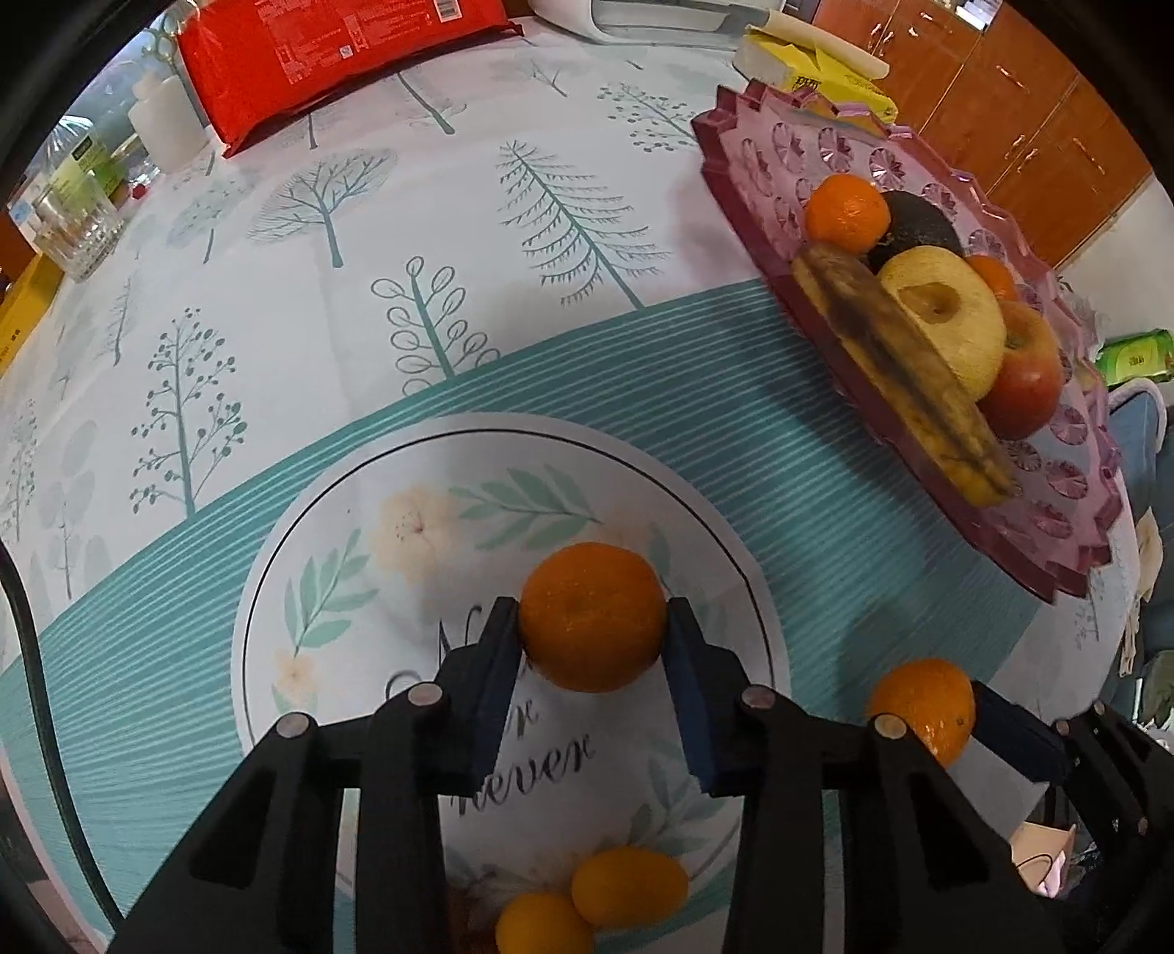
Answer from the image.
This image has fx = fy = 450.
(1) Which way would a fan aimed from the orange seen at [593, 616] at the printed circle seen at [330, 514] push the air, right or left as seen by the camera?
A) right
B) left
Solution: B
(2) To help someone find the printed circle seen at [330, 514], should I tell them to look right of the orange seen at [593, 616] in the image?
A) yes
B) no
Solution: B
